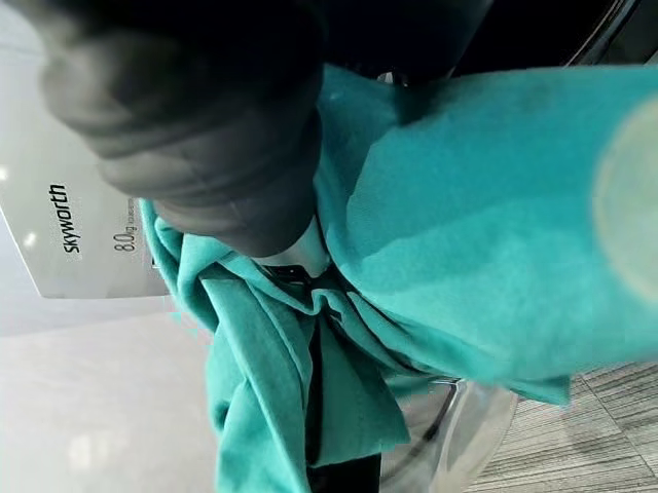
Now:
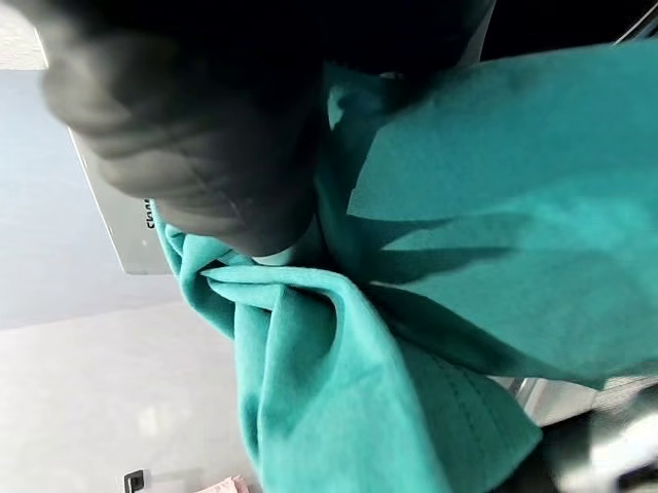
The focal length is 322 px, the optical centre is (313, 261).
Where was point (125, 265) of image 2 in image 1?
[41, 288]
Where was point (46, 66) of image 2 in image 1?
on the gripper
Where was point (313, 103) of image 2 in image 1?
on the gripper
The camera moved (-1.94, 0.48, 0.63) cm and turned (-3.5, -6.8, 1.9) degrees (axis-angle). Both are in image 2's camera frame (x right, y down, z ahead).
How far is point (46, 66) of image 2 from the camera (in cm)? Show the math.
Match in image 1: it moves with the camera, so can't triangulate
Depth: about 4.6 cm
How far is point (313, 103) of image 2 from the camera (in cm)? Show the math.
Match in image 1: it moves with the camera, so can't triangulate
Depth: about 6.9 cm
